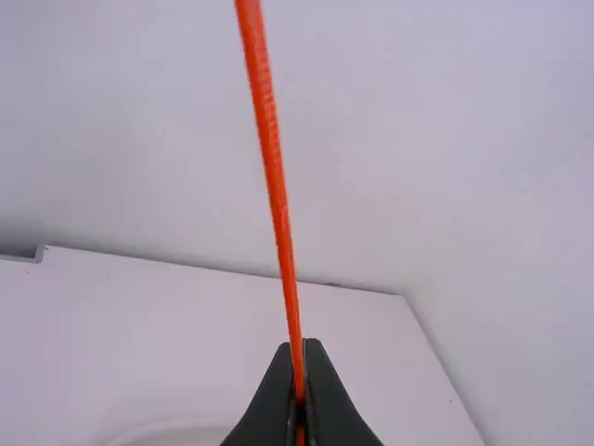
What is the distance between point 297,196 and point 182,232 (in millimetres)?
188

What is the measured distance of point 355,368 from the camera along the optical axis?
64.7cm

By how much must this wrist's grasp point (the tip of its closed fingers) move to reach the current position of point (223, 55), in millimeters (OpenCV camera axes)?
(-83, -224, 303)

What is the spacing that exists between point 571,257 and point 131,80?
2.518 ft

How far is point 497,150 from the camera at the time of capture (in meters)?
0.665

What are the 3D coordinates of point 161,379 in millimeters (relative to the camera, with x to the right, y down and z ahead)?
(-165, 184, 438)

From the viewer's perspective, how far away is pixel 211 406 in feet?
1.478

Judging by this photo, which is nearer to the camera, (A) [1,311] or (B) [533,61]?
(A) [1,311]

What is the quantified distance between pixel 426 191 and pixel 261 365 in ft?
1.409

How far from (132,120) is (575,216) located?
0.757 meters

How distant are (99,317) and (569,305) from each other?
0.767 metres

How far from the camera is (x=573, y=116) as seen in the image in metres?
0.662

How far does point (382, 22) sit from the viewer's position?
0.431 metres

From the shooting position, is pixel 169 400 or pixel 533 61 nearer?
pixel 169 400

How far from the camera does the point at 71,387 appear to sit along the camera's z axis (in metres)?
0.378

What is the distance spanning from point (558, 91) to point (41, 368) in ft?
2.726

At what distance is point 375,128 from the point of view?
0.541 meters

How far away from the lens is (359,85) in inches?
18.99

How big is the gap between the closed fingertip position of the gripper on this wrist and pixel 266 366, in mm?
480

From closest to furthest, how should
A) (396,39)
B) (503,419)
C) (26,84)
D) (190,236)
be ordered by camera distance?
(26,84) < (396,39) < (190,236) < (503,419)

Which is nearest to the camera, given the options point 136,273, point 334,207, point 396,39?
point 396,39

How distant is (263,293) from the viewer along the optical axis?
0.645m

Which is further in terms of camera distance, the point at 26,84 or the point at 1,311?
the point at 1,311

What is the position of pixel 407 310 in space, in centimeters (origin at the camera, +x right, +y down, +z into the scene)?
(27.2, 20.7, 90.1)

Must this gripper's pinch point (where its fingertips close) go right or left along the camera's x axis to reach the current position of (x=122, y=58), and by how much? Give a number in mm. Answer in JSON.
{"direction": "left", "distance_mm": 180}

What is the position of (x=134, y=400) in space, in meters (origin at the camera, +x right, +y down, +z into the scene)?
(-0.184, 0.194, 0.405)

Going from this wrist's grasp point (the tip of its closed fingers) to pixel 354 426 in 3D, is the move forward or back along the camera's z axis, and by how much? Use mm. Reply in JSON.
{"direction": "back", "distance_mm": 39}
